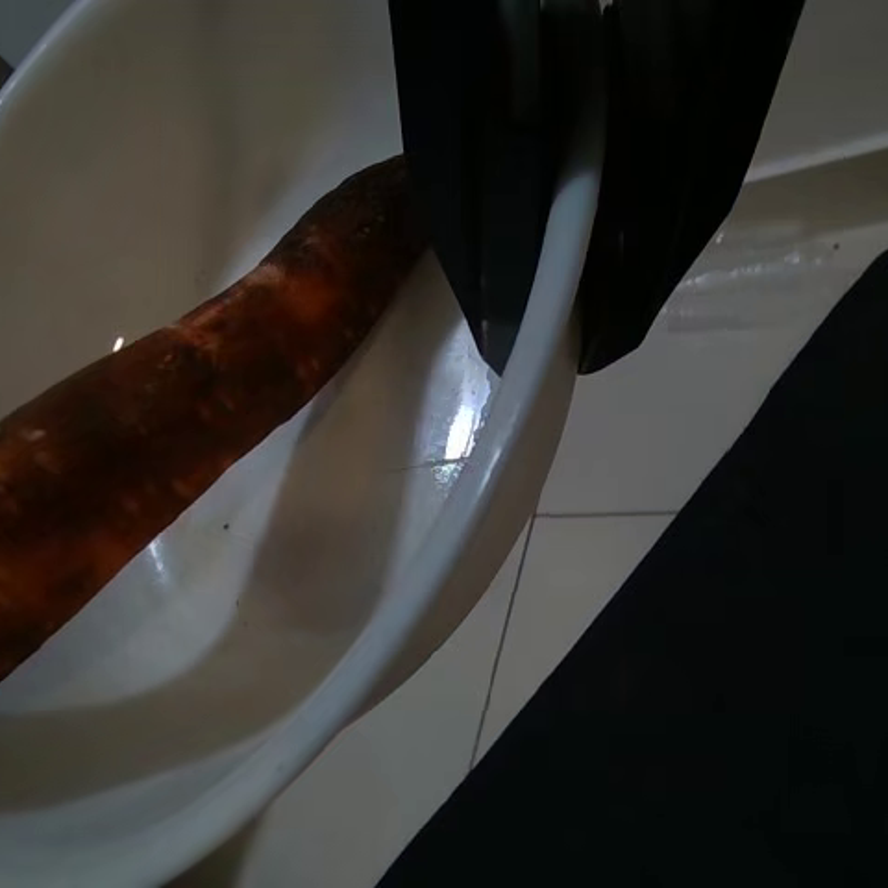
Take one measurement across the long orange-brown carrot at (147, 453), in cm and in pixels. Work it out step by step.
True size ≈ 2.4 cm
Edge pixels: (76, 372), (190, 502)
Apparent size = √((190 - 76)² + (502 - 372)²) = 173 px
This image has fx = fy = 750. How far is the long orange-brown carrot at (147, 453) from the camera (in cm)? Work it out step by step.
Depth = focal length × true size / apparent size = 750 × 2.4 / 173 = 10.4 cm
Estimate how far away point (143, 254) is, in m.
0.16
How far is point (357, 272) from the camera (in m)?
0.12
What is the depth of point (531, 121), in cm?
6.5
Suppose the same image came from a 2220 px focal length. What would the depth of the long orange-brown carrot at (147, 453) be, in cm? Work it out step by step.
Depth = focal length × true size / apparent size = 2220 × 2.4 / 173 = 30.8 cm
